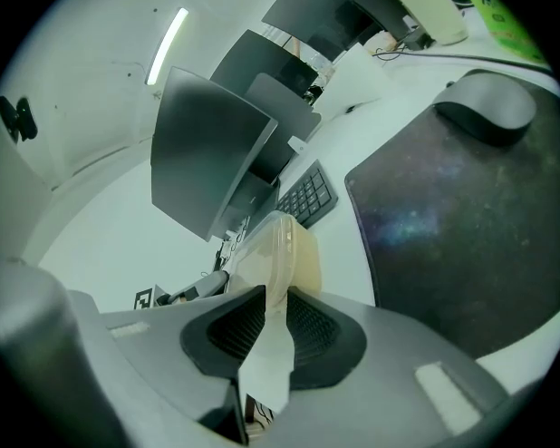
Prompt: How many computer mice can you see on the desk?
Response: I can see one computer mouse.

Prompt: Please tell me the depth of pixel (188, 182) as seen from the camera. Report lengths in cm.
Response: around 36.1 cm

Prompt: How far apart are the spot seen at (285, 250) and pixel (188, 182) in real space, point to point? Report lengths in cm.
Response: around 39.6 cm

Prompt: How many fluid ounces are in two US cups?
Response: There are 16 US fluid ounces in two US cups.

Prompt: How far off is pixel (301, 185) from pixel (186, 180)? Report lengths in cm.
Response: around 34.6 cm

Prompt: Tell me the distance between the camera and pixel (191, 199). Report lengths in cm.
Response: around 40.4 cm

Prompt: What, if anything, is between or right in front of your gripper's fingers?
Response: A pale yellowish container with a clear-looking lid is right at my gripper's fingers.

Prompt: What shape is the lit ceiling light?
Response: A long, thin strip

